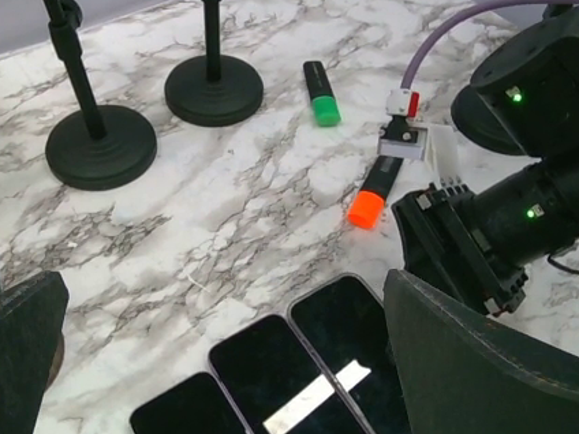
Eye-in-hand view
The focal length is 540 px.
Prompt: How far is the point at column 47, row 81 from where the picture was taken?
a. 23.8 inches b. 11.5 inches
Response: a

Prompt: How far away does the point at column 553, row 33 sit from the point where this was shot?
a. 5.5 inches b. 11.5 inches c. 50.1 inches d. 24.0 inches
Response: b

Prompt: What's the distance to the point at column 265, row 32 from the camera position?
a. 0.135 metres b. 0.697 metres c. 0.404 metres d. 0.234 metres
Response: b

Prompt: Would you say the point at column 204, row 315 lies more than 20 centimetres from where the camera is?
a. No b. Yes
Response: b

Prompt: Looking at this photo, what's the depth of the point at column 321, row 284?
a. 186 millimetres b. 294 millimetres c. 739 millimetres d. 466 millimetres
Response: d

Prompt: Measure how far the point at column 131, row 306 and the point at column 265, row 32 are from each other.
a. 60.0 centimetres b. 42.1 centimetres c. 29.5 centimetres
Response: b

